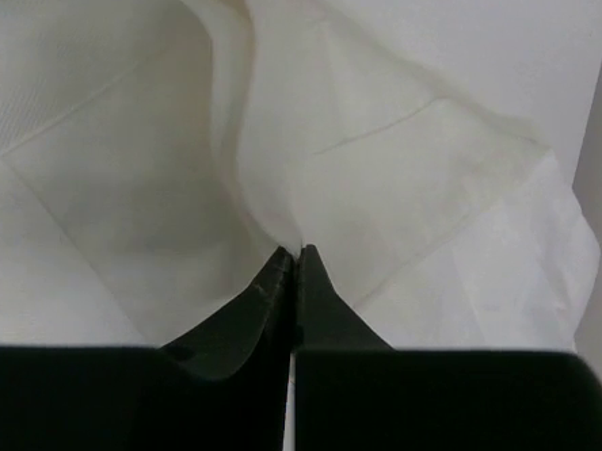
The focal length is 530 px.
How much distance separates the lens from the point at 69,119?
0.153 m

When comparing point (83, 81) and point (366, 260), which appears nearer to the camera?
point (83, 81)

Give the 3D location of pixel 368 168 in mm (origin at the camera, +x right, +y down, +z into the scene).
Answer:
(29, -24, 224)

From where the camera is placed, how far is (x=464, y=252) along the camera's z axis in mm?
259

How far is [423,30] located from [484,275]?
0.125 metres

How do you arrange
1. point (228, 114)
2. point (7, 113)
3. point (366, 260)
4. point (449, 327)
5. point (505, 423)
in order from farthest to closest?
point (449, 327), point (366, 260), point (228, 114), point (7, 113), point (505, 423)

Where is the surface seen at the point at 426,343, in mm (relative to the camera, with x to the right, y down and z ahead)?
(60, 56, 258)

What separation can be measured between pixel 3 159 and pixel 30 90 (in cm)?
2.0

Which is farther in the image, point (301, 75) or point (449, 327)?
point (449, 327)

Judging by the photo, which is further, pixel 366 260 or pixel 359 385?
pixel 366 260

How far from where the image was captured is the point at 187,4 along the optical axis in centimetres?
16.3

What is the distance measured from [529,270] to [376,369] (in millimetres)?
275

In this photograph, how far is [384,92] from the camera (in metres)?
0.221

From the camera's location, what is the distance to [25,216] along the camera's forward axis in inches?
6.05

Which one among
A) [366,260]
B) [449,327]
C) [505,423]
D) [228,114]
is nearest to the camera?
[505,423]

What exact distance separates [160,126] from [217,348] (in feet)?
0.358

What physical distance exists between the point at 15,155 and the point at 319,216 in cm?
11.1

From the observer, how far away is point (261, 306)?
98 mm

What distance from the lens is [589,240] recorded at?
30.0 centimetres

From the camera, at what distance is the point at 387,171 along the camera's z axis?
0.756 ft

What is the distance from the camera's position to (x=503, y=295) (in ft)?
0.904

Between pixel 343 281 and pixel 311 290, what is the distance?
0.411 ft

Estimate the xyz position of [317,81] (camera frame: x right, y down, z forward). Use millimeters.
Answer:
(7, -55, 201)
